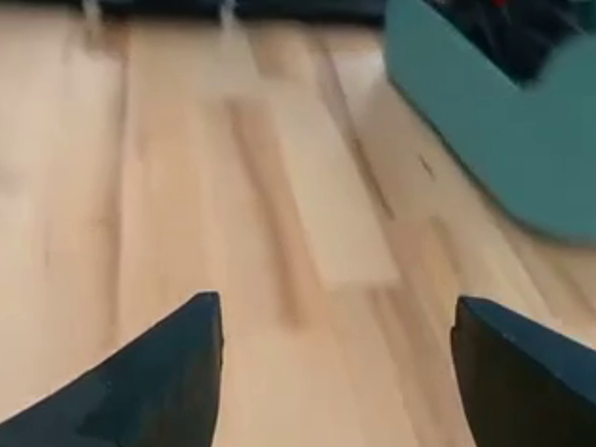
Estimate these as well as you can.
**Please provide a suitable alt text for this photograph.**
A blurry wrist-camera view shows two dark gripper fingers above a wooden surface with a teal object at the upper right.

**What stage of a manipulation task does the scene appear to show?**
Gripper open, holding nothing visible

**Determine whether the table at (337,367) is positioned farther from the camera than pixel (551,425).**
Yep

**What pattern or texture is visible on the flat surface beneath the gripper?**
Light and darker wood-grain strips

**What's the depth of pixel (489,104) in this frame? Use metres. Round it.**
0.34 meters

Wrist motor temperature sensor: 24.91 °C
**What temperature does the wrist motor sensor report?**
The wrist motor sensor reports a temperature of 24.91 °C.

